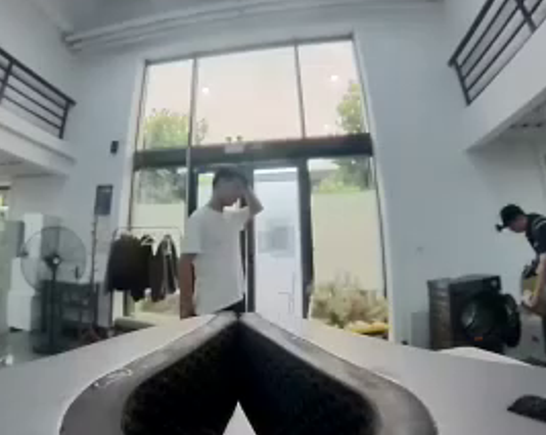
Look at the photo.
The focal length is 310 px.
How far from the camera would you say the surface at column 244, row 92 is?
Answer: Roughly 168.3in from the viewpoint.
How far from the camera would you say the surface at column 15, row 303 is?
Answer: Roughly 131.3in from the viewpoint.
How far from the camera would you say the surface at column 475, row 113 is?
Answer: Roughly 129.9in from the viewpoint.
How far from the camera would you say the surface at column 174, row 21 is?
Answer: Roughly 149.8in from the viewpoint.
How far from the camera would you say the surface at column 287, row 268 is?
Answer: Roughly 155.7in from the viewpoint.
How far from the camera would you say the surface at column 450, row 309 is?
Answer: Roughly 107.7in from the viewpoint.
